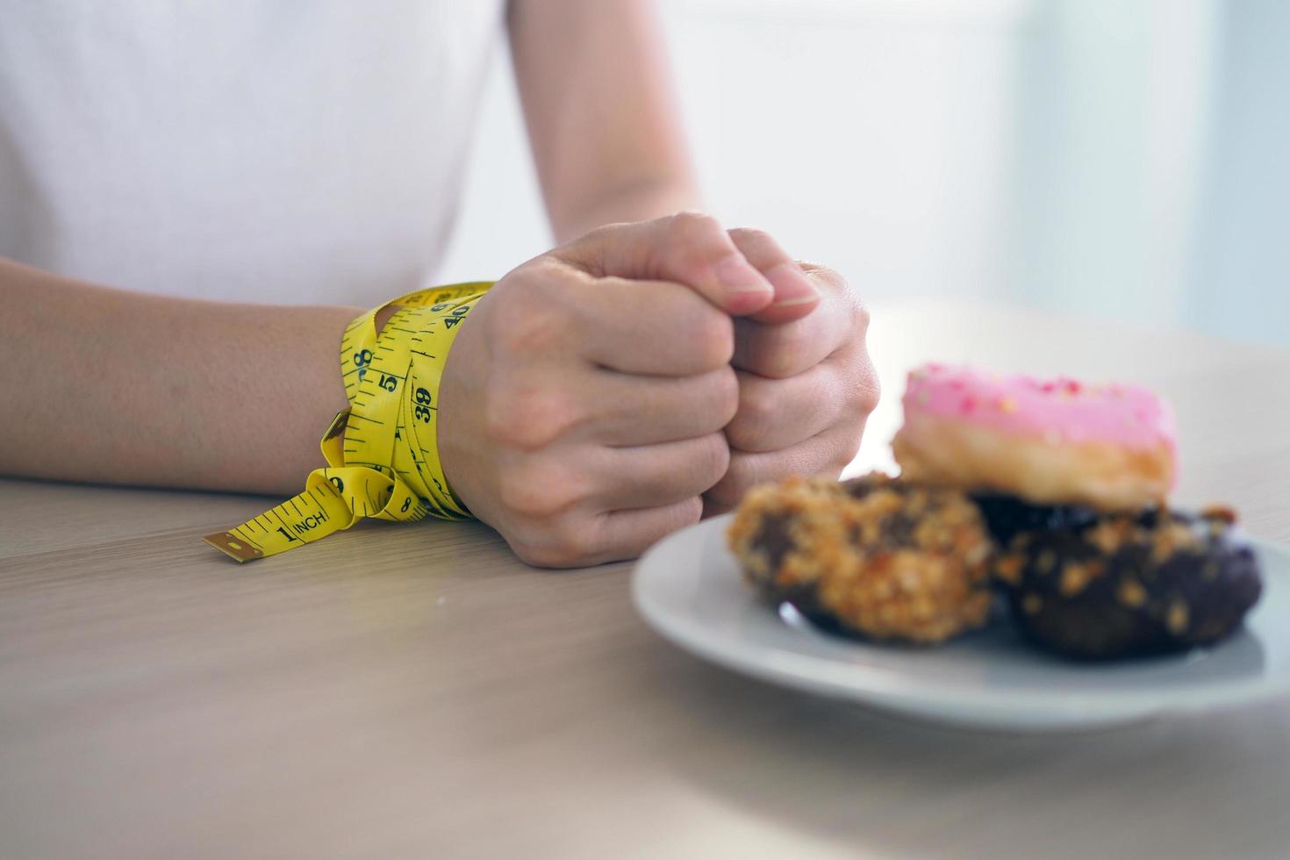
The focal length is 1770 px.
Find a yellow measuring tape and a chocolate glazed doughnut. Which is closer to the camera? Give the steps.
Yellow measuring tape: pixel (376, 431), depth ≈ 57.2 cm
Chocolate glazed doughnut: pixel (1131, 584), depth ≈ 39.6 cm
Compare the depths: 39.6 < 57.2
Closer to the camera: chocolate glazed doughnut
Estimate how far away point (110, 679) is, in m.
0.441
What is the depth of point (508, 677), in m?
0.442
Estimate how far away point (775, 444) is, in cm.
54.6
